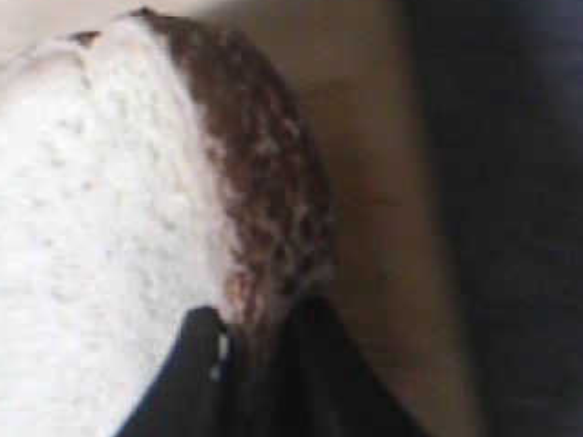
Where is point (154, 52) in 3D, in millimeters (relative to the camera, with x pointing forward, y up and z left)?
(113, 21, 17)

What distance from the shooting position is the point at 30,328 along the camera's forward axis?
0.177 m

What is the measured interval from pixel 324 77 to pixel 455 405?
62mm

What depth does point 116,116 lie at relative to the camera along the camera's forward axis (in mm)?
134

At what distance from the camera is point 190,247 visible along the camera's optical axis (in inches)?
4.82

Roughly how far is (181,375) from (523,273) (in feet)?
0.281

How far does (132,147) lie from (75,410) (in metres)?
0.057

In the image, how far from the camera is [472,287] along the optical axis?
0.555 ft

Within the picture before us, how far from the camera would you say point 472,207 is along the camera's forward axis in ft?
0.550

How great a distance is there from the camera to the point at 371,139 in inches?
6.44

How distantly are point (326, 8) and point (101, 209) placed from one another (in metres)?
0.057

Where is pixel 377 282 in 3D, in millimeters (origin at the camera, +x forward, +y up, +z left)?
(165, -11, -15)

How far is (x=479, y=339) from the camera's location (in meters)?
0.169

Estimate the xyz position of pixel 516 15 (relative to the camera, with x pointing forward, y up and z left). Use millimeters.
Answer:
(158, 36, -40)

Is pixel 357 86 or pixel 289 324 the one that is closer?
pixel 289 324

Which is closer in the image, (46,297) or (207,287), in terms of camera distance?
(207,287)

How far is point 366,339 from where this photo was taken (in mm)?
167

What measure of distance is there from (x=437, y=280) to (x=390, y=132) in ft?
0.092

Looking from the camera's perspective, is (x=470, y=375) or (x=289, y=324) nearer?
(x=289, y=324)

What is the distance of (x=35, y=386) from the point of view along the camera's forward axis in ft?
0.586
